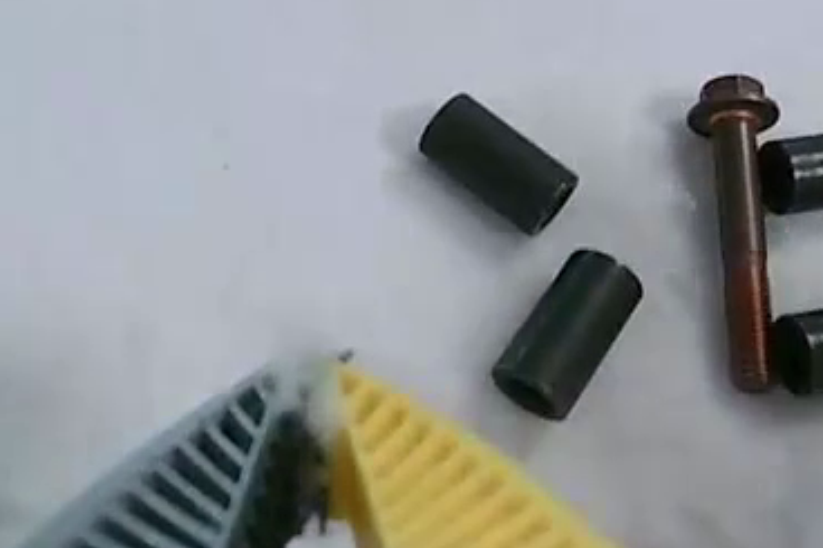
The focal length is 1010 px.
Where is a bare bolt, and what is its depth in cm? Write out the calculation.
Location: (741, 229)
Edge pixels: (729, 372), (734, 76)
Size in the image = sqrt((734 - 729)**2 + (372 - 76)**2) = 296 px
Actual size ~ 6.9 cm
Depth = focal length * actual size / size in the image = 1010 * 6.9 / 296 = 23.5 cm
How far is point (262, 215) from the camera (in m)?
0.23
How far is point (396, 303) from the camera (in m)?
0.22
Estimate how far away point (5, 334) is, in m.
0.21
